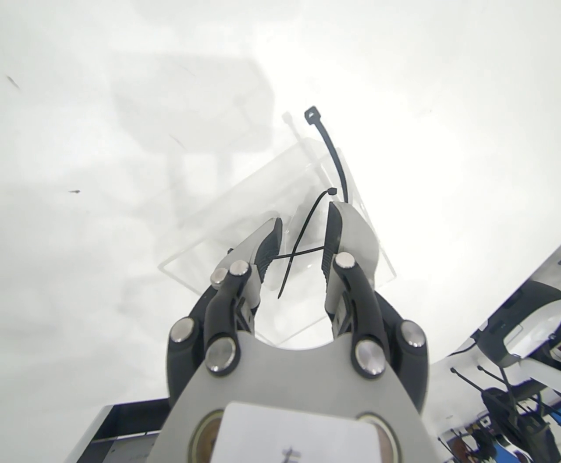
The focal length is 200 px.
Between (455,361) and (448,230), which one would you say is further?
(455,361)

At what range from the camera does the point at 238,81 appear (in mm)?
94

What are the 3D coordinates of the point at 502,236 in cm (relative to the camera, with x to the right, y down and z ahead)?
(20.7, 2.0, 19.7)

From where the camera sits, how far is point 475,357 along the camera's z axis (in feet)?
7.316

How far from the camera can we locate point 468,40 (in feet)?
0.347

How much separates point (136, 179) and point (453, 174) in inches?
8.26

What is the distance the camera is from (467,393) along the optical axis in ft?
8.750

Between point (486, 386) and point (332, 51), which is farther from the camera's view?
point (486, 386)

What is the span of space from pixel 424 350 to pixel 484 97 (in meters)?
0.153

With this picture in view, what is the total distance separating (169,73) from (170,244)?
0.314 ft

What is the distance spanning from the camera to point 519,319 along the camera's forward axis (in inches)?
55.65

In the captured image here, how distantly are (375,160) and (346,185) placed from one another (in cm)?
2.7

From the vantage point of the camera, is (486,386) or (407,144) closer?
(407,144)

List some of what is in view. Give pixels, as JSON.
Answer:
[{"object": "clear sheet", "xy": [211, 238]}]

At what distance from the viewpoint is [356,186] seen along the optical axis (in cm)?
13.6

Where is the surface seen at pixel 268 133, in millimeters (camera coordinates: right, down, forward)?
(-16, -46, 108)

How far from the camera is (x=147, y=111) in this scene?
9.3 centimetres

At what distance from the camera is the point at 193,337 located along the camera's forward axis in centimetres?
6.4
